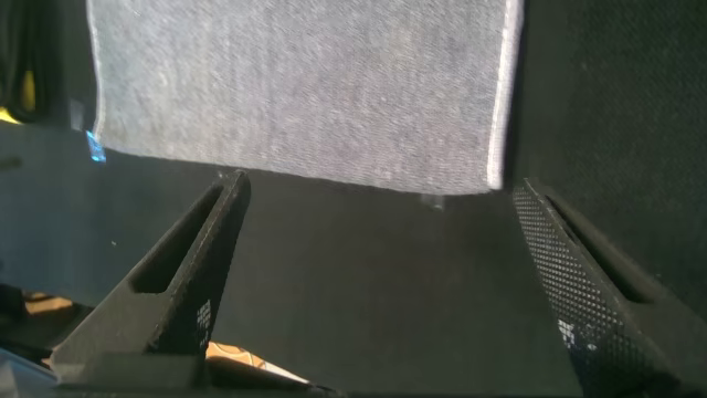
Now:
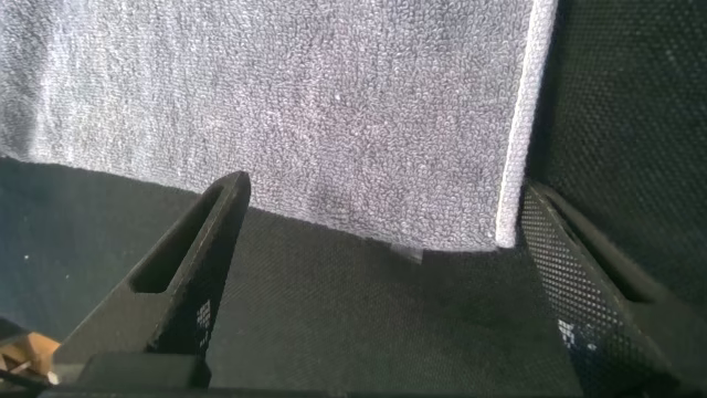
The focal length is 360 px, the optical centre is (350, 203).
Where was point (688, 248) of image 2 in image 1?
[601, 179]
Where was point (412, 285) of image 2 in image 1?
[434, 224]
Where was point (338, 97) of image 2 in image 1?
[383, 99]
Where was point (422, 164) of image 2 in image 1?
[440, 138]
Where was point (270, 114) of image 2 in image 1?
[335, 112]
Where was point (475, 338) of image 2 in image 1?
[478, 257]
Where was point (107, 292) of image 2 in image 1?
hidden
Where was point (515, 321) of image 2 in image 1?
[504, 240]
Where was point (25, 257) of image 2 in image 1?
[111, 240]
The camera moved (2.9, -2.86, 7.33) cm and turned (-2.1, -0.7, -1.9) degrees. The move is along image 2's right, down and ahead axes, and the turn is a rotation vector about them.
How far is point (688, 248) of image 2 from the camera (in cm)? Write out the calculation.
Same point in image 1: (601, 179)
Lens distortion: small
With the camera's turn undone = (601, 179) rotated by (2.1, 0.7, 1.9) degrees = (609, 174)
Shift in x = 609 - 688 = -79 px
Pixels from centre = 609 - 350 = 259 px
Depth = (focal length × move right - pixels from centre × move ahead) / shift = (360 × 2.9 - 259 × 7.33) / (-79) = (1044 - 1898.47) / (-79) = -854.47 / (-79) = 10.8 cm
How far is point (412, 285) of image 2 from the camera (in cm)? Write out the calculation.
Same point in image 1: (434, 224)
Lens distortion: small
With the camera's turn undone = (434, 224) rotated by (2.1, 0.7, 1.9) degrees = (438, 214)
Shift in y = 214 - 285 = -71 px
Pixels from centre = 214 - 203 = 11 px
Depth = (focal length × move down - pixels from centre × move ahead) / shift = (360 × (-2.86) - 11 × 7.33) / (-71) = (-1029.6 - 80.63) / (-71) = -1110.23 / (-71) = 15.6 cm
